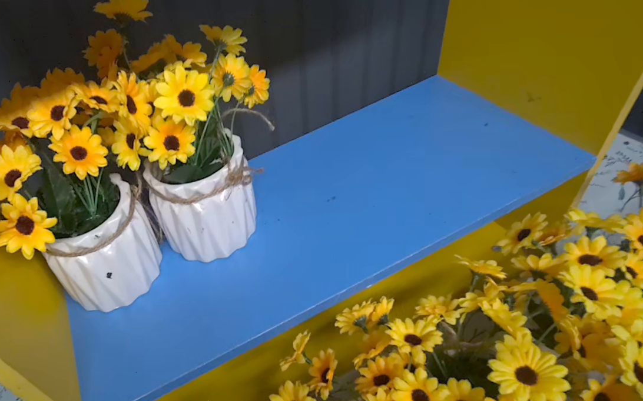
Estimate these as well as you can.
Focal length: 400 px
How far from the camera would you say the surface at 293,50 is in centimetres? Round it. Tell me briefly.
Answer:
59 centimetres or so.
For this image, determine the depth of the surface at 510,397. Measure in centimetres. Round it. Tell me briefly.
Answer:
I'd say 26 centimetres.
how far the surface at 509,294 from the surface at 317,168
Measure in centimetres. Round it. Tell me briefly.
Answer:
Somewhere around 20 centimetres.
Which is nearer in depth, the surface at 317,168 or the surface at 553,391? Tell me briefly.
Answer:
the surface at 553,391
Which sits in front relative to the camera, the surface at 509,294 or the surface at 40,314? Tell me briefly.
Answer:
Going with the surface at 40,314.
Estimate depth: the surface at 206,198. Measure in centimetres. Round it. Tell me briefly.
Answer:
Around 30 centimetres.
